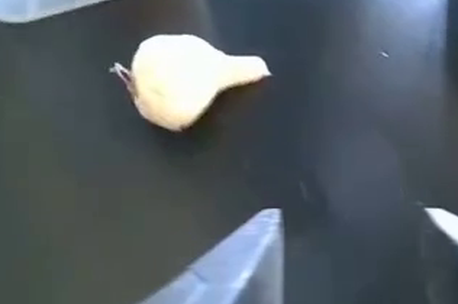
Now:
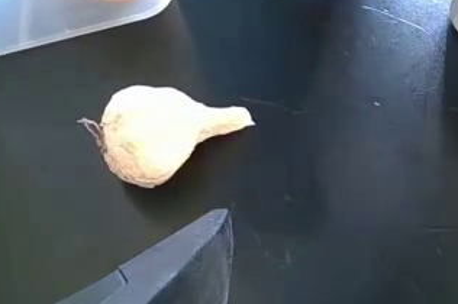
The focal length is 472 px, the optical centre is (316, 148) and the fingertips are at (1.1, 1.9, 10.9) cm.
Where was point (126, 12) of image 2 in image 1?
out of view
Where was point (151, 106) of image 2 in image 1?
[176, 54]
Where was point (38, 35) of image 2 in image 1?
[66, 1]
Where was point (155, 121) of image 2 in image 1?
[179, 69]
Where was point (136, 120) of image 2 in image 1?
[162, 68]
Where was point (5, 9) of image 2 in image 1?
out of view
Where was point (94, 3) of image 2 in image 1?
out of view
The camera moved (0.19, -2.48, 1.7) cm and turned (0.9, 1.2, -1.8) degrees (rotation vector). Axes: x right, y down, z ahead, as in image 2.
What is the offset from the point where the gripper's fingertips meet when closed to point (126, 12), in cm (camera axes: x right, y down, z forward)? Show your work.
In image 1: out of view, so can't triangulate
Depth: about 26.3 cm
Right of the camera: about -10.7 cm
Down from the camera: about -7.7 cm
From the fingertips = (right, down, depth) - fingertips = (-10.7, -7.7, 26.3) - (1.1, 1.9, 10.9) = (-11.8, -9.6, 15.4) cm
Between the fingers? no
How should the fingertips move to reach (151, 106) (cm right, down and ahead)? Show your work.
In image 1: (176, 54)
Lens distortion: small
With the camera's turn undone = (176, 54) rotated by (-0.9, -1.2, 1.8) degrees = (169, 57)
Disparity in y = 57 - 106 = -49 px
Pixels from centre = 57 - 148 = -91 px
Depth = (focal length * move down - pixels from centre * move ahead) / disparity = (472 * (-2.48) - (-91) * 1.7) / (-49) = (-1170.56 - (-154.7)) / (-49) = -1015.86 / (-49) = 20.7 cm
Right of the camera = (x - centre x) * depth / focal length = (151 - 316) * 20.7 / 472 = -7.2 cm
Down from the camera = (y - centre y) * depth / focal length = (106 - 148) * 20.7 / 472 = -1.8 cm
From the fingertips = (right, down, depth) - fingertips = (-7.2, -1.8, 20.7) - (1.1, 1.9, 10.9) = (-8.3, -3.7, 9.8) cm
Between the fingers? no
